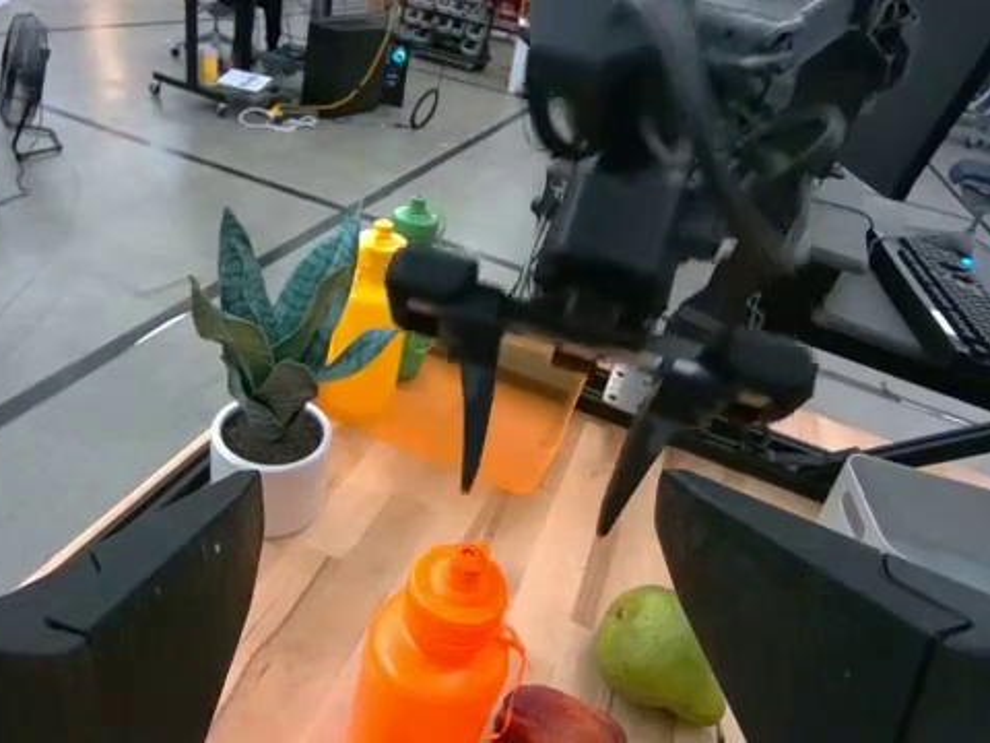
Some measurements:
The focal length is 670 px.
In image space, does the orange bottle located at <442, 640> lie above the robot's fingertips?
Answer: No.
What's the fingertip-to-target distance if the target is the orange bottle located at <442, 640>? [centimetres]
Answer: ~20.9 cm.
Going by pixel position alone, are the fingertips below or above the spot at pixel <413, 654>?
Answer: Above.
